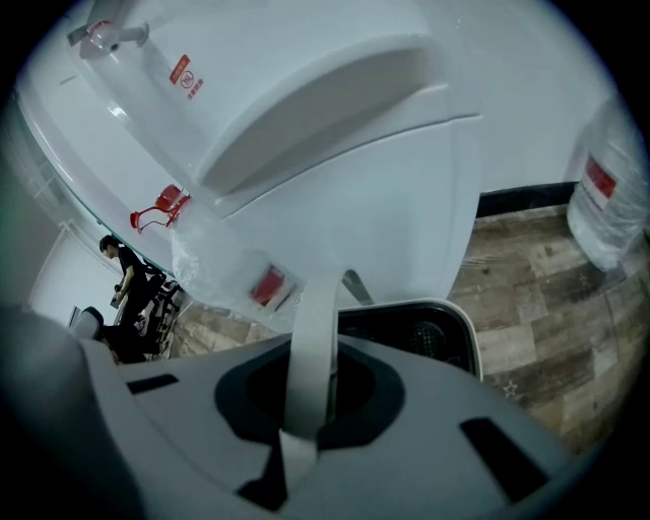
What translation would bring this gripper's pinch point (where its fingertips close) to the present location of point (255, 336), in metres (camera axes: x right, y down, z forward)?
(-0.254, 0.260, 0.450)

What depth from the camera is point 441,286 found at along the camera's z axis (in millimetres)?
207

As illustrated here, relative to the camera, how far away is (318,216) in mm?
149

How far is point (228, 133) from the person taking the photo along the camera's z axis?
67mm

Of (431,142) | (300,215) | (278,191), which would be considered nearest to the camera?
(431,142)

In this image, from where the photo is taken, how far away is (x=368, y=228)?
14.8 cm

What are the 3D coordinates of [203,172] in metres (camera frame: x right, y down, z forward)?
(-0.093, -0.070, 0.096)

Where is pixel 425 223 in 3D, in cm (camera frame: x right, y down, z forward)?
(10.1, -3.4, 12.9)

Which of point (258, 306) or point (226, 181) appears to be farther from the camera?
point (258, 306)

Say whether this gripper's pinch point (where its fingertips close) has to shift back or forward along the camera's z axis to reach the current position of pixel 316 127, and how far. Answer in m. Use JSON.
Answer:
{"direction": "back", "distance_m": 0.029}

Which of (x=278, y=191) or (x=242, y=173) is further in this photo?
(x=278, y=191)

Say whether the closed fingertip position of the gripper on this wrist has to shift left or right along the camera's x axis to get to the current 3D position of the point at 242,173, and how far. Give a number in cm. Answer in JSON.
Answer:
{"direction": "left", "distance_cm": 5.7}

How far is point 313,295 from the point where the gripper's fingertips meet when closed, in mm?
31

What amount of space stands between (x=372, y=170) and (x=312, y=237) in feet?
0.32

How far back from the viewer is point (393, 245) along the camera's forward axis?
160 millimetres

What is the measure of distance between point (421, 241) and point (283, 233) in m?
0.16

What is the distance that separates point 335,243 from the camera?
17.6 cm

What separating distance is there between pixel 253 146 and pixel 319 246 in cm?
12.6

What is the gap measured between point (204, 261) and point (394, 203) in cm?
28.3

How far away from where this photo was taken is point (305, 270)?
0.799 ft

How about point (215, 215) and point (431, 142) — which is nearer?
point (431, 142)

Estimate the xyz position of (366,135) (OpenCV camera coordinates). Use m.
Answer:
(0.030, -0.081, 0.083)

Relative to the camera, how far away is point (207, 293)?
271 mm

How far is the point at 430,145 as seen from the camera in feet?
0.25

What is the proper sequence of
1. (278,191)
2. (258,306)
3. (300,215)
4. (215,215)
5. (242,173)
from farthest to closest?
(258,306)
(215,215)
(300,215)
(278,191)
(242,173)

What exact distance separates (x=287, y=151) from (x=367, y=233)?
0.10 meters

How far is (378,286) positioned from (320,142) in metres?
0.21
